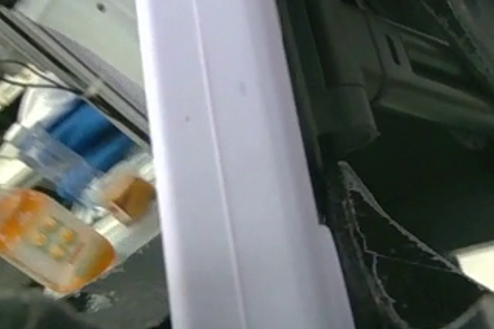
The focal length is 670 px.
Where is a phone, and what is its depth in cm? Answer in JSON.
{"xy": [236, 159], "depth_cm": 7.1}
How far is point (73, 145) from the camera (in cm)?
109.4
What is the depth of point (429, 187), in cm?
19.3
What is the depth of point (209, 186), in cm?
7.1
